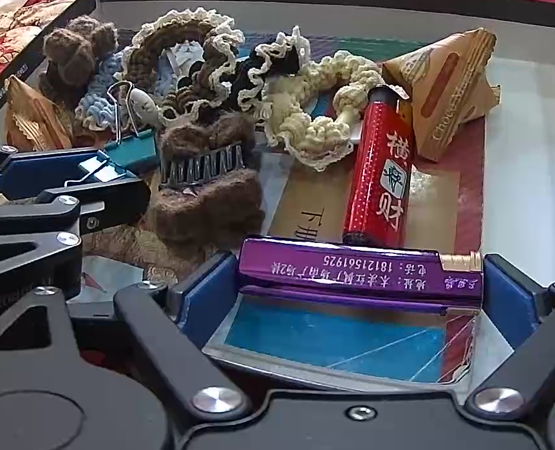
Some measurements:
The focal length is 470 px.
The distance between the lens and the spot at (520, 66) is 22.5 centimeters.
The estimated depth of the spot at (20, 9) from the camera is 39.8 centimeters.
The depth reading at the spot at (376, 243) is 16.5 centimeters.
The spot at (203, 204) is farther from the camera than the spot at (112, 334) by 8.4 centimeters.
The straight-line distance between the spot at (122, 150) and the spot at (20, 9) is 31.0 centimeters.
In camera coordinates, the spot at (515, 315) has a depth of 10.3 centimeters.
